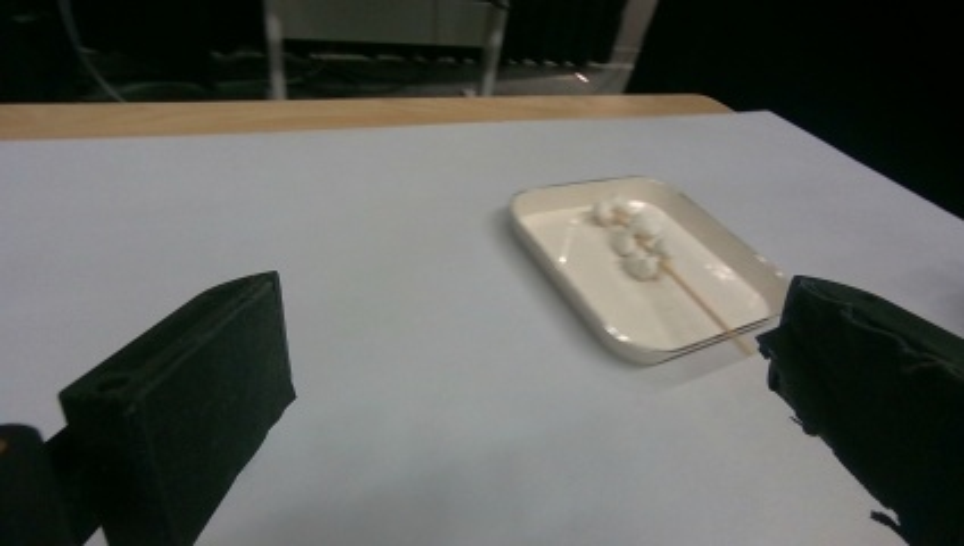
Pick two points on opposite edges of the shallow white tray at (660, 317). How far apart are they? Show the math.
Actual span ≈ 15.3 cm
Opposite edges: (543, 189), (728, 336)
Span in the image = sqrt((728 - 543)^2 + (336 - 189)^2) = 236 px
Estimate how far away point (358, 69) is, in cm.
201.6
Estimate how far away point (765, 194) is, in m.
0.449
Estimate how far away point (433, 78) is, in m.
2.100
